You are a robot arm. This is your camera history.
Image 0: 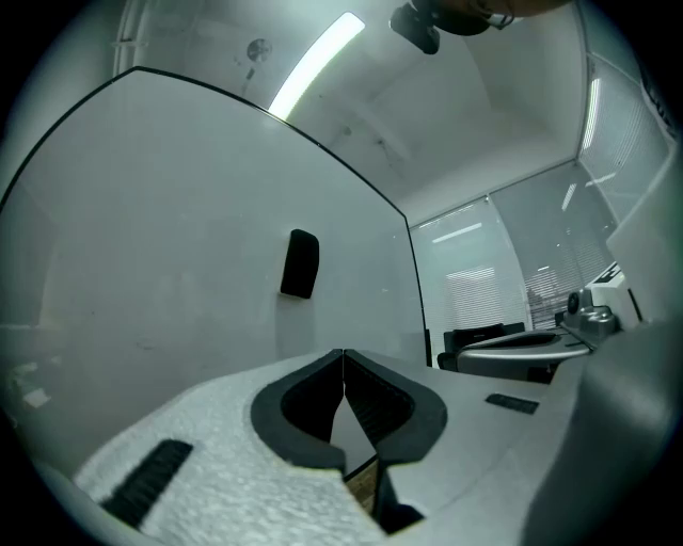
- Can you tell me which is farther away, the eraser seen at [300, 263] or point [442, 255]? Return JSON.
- {"value": "point [442, 255]"}
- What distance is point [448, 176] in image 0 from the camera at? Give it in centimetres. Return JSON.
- {"value_cm": 166.9}
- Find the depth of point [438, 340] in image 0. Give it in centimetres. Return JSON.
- {"value_cm": 155.1}
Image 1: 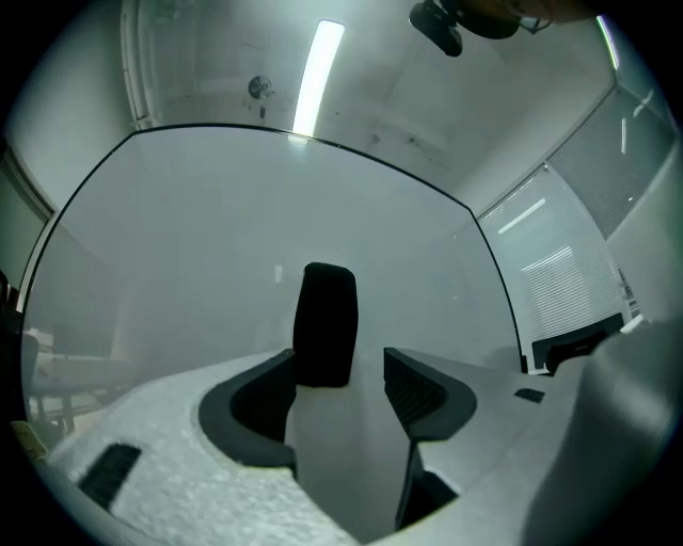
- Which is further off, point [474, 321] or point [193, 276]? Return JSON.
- {"value": "point [474, 321]"}
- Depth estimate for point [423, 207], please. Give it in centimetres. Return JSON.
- {"value_cm": 35.1}
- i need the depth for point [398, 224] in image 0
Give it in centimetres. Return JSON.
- {"value_cm": 69.2}
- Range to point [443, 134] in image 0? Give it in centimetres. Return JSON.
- {"value_cm": 167.0}
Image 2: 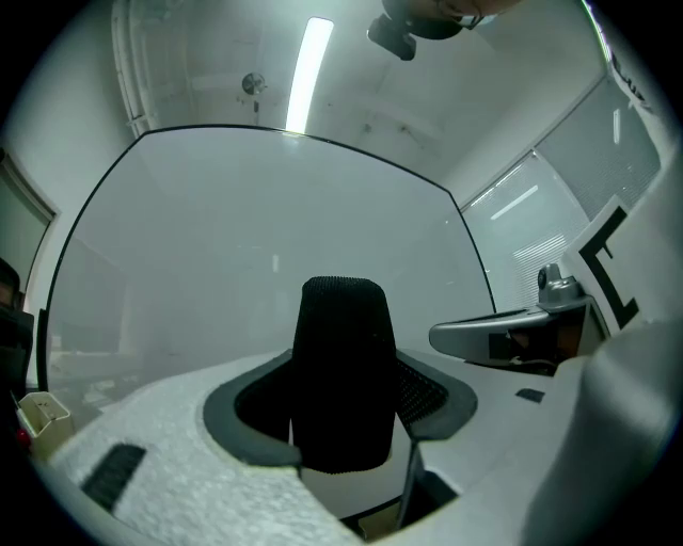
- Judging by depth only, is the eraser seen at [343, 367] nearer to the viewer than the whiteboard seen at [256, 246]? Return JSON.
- {"value": true}
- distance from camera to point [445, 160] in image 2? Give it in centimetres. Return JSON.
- {"value_cm": 168.5}
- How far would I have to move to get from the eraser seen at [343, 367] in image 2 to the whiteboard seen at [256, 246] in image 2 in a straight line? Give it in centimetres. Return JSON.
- {"value_cm": 20.7}
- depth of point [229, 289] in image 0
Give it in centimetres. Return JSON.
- {"value_cm": 18.9}
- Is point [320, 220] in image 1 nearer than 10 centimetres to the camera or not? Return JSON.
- {"value": false}
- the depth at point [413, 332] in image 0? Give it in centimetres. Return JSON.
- {"value_cm": 53.7}
